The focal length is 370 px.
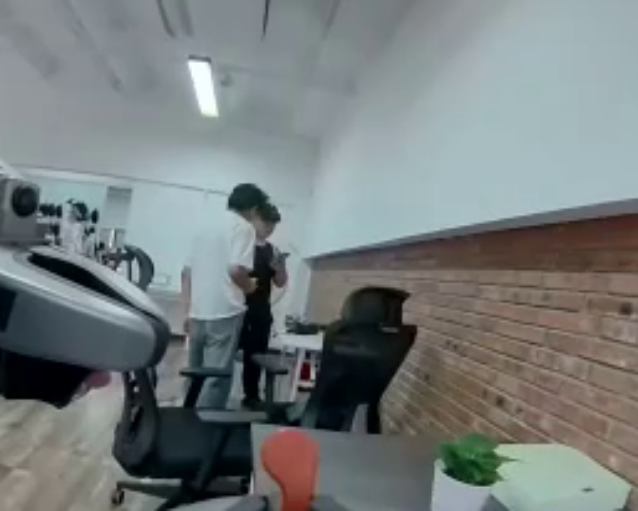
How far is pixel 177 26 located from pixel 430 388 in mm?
2978

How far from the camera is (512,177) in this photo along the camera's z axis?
116.7 cm

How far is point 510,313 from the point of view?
1.237 m

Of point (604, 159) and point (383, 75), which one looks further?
point (383, 75)

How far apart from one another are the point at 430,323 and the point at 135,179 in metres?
4.266

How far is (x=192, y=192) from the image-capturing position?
474.5cm

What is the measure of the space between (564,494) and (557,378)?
44.4 centimetres

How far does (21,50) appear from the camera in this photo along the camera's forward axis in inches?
128.64

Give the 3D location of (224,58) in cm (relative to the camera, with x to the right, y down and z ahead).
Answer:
(-87.2, -193.1, 341.5)

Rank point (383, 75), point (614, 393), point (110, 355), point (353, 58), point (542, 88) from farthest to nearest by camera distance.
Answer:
point (353, 58)
point (383, 75)
point (542, 88)
point (614, 393)
point (110, 355)

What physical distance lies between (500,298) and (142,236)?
4429mm

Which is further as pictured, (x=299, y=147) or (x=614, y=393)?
(x=299, y=147)

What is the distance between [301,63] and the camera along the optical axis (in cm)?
349.1

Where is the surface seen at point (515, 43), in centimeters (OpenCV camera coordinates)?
(71.2, -78.1, 123.7)

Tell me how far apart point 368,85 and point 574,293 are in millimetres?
2815

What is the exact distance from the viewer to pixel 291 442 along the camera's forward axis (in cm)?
11.4

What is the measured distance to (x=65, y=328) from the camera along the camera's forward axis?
0.438 ft

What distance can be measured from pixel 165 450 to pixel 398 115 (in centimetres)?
225.5

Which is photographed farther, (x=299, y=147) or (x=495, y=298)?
(x=299, y=147)

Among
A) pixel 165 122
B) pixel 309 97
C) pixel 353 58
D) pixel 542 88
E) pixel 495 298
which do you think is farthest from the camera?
pixel 165 122

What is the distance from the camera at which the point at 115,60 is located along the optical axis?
150.85 inches

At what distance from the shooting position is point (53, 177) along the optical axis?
4.309 metres

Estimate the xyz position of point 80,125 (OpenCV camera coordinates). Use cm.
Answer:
(-311.6, -183.8, 438.6)
